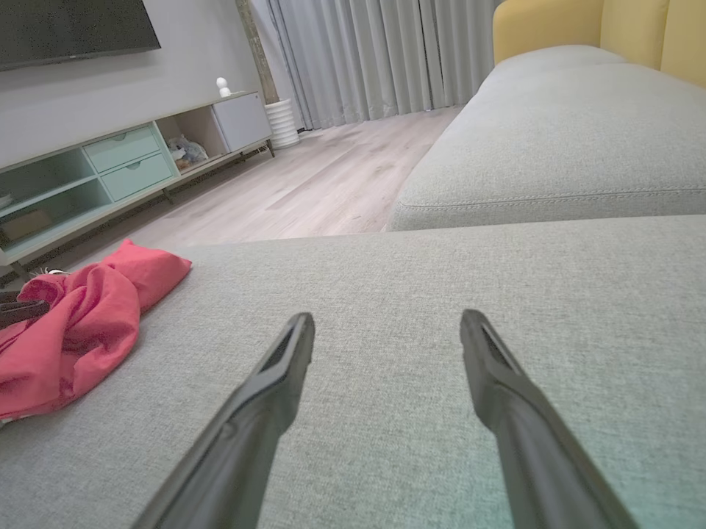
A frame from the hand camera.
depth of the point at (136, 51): 234.2 cm
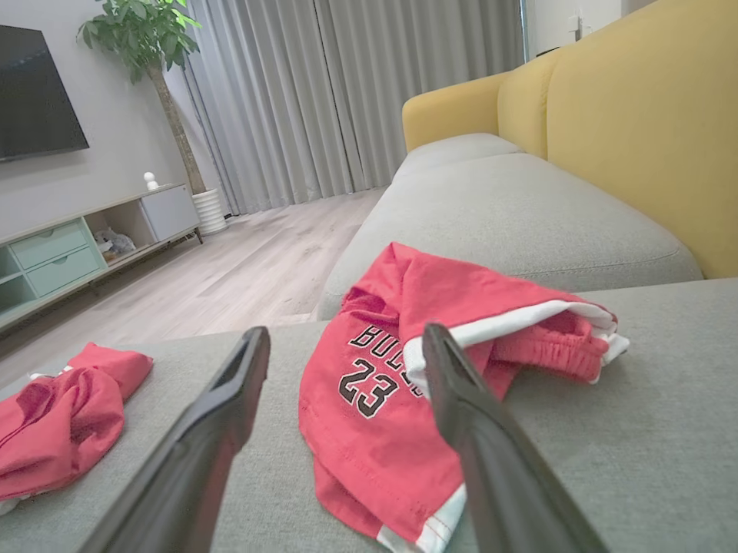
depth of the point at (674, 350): 27.3 cm
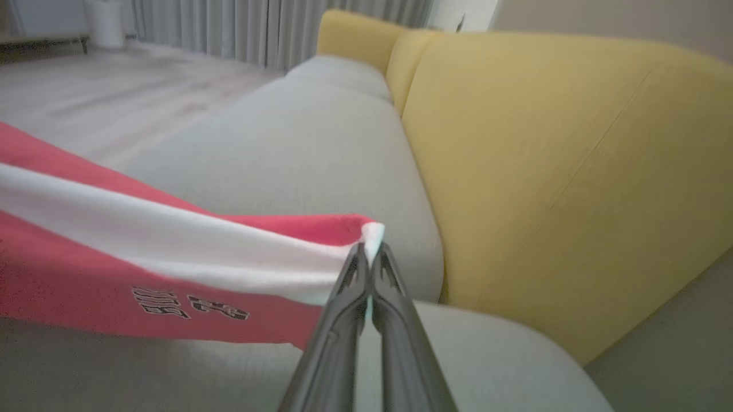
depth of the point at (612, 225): 32.0 cm
